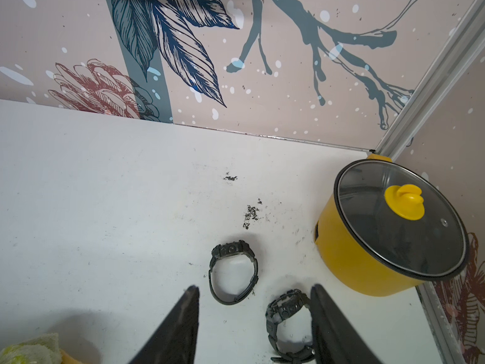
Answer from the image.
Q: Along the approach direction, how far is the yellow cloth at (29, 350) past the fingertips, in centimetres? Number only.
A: 4.8
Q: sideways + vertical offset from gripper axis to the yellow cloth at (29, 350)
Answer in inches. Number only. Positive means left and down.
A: (+8.8, +5.8)
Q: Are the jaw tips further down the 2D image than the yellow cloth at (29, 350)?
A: no
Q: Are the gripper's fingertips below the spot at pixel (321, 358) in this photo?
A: no
